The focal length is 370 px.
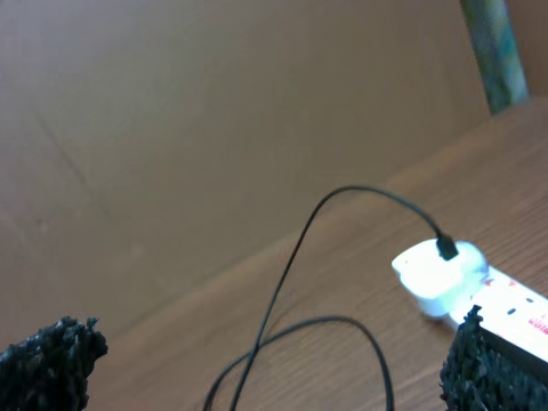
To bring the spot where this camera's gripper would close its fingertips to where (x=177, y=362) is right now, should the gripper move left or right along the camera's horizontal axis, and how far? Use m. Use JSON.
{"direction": "left", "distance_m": 0.128}

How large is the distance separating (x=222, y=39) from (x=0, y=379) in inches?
22.35

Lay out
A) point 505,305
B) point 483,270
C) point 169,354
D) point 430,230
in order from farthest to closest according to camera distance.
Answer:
point 169,354 > point 430,230 > point 483,270 > point 505,305

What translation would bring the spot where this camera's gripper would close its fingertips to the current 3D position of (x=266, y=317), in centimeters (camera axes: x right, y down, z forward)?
(-0.9, 10.8, 37.6)

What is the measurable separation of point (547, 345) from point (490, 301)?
0.053 meters

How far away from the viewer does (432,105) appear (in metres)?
0.632

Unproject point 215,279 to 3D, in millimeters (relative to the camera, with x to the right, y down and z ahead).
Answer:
(-103, 128, 648)

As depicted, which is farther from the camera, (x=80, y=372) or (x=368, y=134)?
(x=368, y=134)

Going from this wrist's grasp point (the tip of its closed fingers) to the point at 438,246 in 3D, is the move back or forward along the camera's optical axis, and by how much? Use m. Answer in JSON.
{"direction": "forward", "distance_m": 0.224}

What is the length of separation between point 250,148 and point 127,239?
25.5 cm

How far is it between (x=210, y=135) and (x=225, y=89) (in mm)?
75

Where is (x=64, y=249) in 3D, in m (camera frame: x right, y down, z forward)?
(-0.345, 0.072, 0.607)

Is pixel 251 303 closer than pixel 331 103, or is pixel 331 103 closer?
pixel 251 303

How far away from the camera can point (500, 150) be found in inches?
21.19

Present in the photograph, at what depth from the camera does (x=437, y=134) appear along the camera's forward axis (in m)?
0.648

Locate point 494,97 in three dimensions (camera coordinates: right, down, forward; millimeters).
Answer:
(400, -195, 664)

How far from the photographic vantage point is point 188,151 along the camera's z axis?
595 millimetres

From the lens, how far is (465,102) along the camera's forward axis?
641 mm

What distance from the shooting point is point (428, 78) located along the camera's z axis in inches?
24.38

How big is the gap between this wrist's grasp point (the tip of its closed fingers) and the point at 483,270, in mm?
281

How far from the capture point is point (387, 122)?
0.629 meters

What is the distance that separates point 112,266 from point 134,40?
0.363m

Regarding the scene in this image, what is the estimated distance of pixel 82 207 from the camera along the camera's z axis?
0.594 metres

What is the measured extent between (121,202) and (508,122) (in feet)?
2.111

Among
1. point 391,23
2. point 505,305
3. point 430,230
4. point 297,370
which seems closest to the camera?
point 505,305

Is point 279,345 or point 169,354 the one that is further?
point 169,354

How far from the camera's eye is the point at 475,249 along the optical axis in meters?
0.317
